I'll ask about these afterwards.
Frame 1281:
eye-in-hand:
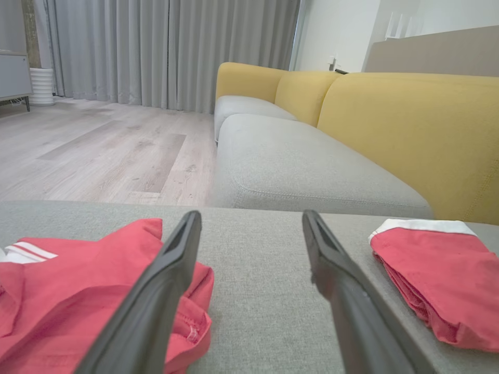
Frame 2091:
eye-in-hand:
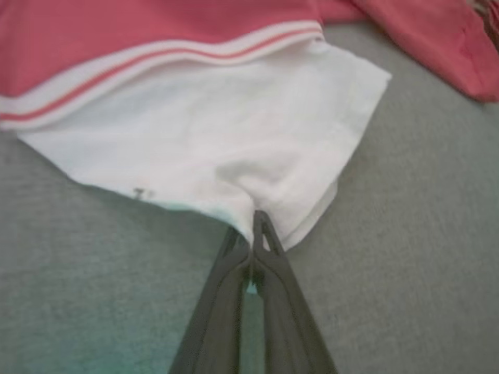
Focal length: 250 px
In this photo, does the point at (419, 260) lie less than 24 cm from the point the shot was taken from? yes
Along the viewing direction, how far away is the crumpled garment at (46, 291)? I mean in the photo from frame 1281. 18 cm
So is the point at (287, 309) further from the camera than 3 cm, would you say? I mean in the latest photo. yes
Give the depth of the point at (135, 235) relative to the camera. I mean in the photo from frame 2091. 9 cm
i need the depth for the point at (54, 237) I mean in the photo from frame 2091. 8 cm
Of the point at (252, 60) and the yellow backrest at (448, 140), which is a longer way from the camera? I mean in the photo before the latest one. the point at (252, 60)
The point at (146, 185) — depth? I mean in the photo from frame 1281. 124 cm
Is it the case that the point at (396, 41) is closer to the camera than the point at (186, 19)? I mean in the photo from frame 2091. no
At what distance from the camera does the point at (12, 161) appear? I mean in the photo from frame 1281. 127 cm
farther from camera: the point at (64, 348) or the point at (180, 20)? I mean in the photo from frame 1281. the point at (180, 20)
